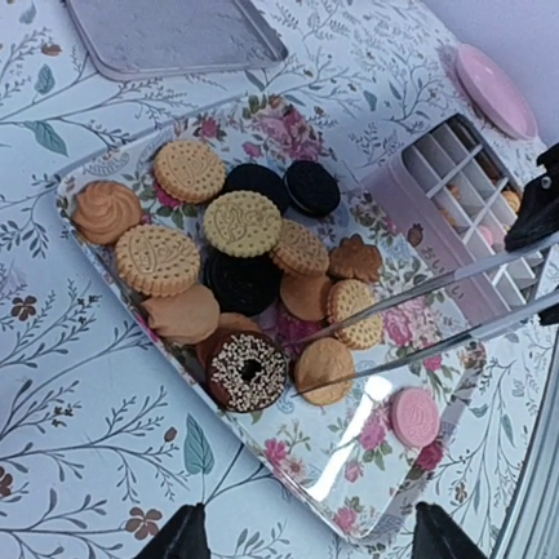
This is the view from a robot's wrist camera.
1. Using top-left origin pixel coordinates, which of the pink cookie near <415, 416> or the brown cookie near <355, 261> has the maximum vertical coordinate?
the pink cookie
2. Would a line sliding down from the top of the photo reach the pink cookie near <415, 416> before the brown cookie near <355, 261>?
no
